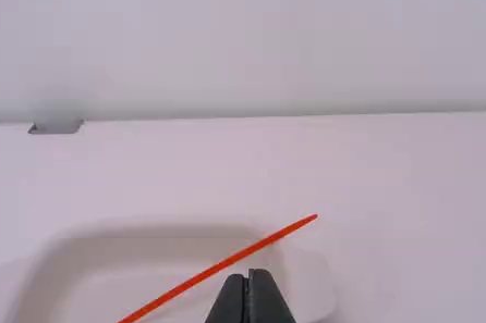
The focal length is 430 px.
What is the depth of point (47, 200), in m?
0.432
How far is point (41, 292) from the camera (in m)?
0.304
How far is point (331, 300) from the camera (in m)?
0.279
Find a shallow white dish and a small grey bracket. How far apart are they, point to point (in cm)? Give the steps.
Shallow white dish: at (38, 307), depth ≈ 29.8 cm
Small grey bracket: at (57, 125), depth ≈ 57.9 cm
Gap across the image ≈ 17.6 cm
Depth gap = 57.9 - 29.8 = 28.1 cm
Straight-line distance = √(gap across the image² + depth gap²) = √(17.6² + 28.1²) = 33.2 cm
